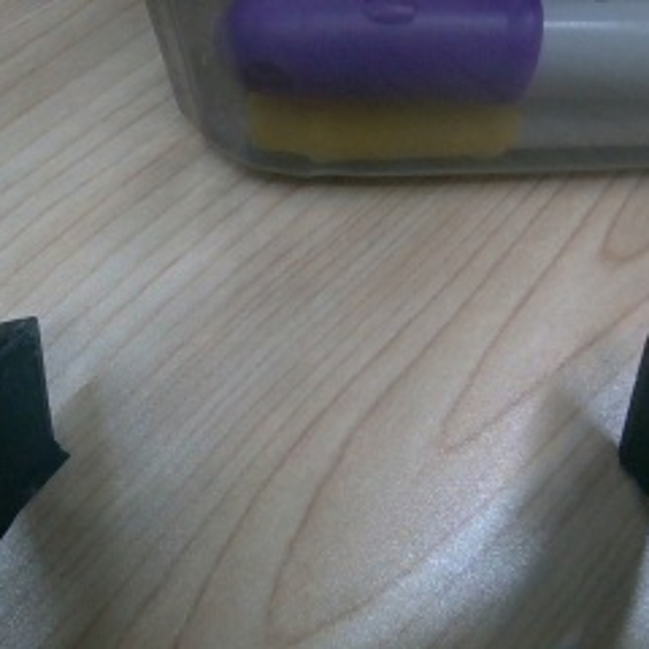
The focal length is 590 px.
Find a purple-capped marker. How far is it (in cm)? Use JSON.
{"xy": [312, 47], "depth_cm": 8.6}
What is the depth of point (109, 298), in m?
0.109
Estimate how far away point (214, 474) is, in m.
0.096
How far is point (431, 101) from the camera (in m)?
0.099
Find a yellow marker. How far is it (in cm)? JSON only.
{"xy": [323, 128], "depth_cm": 10.5}
